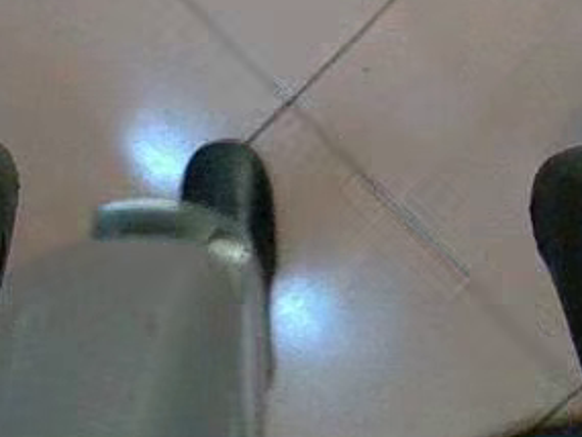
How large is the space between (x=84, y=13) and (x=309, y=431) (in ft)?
1.178

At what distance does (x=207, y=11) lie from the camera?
597mm

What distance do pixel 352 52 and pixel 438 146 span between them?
9.2 cm

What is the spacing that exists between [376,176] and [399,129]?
3.8 cm

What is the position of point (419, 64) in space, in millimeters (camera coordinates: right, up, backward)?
(92, 112, -598)

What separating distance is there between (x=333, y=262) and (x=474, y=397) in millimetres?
139

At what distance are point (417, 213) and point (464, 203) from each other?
0.111 feet

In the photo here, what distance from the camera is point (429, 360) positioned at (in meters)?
0.625

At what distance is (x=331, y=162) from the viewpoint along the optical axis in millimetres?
611

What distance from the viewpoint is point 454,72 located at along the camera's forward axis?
0.597 m

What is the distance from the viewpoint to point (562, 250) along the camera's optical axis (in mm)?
102

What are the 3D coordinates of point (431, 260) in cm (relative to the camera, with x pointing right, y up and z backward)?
(10.0, -2.9, -61.5)

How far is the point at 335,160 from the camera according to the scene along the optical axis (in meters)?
0.611

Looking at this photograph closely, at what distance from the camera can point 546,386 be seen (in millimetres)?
622

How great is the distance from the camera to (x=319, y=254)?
24.49 inches

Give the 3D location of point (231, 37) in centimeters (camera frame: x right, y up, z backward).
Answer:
(-4.5, 13.4, -60.0)

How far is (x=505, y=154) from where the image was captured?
1.976 ft

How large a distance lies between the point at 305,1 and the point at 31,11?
0.688 feet
